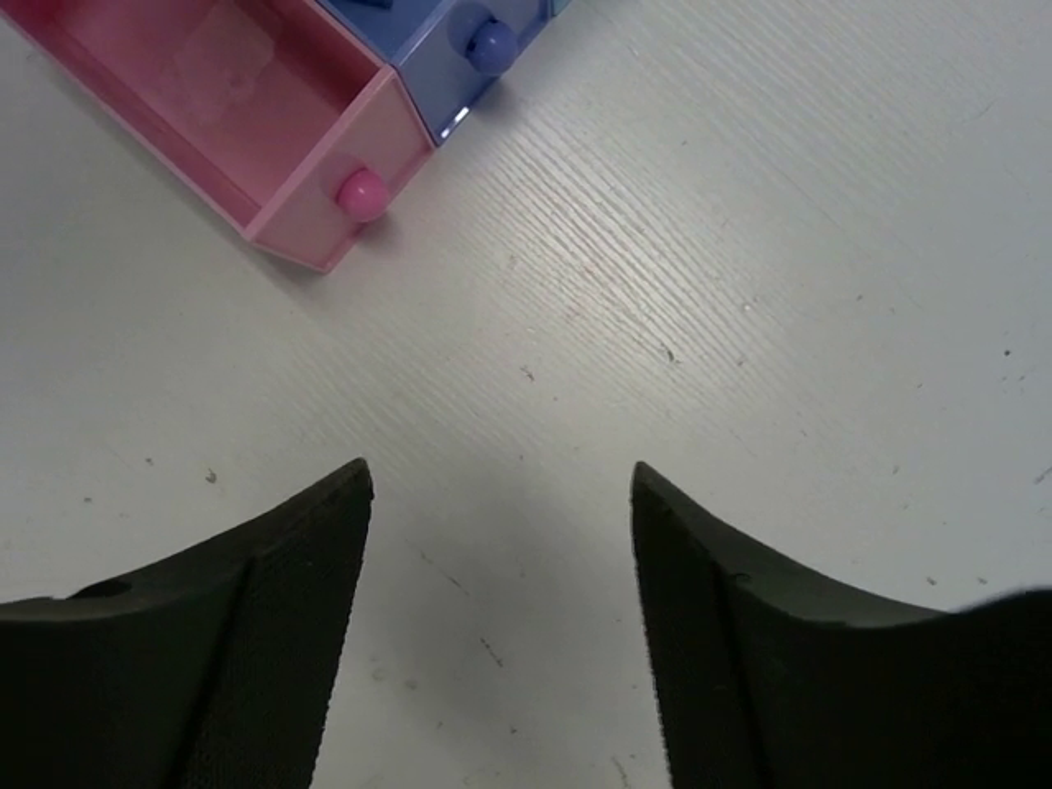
### What's the grasp width for the round knob at (364,196) (cm)?
1.8 centimetres

### Now determine: the pink tray or the round knob at (364,196), which is farther from the camera?
the pink tray

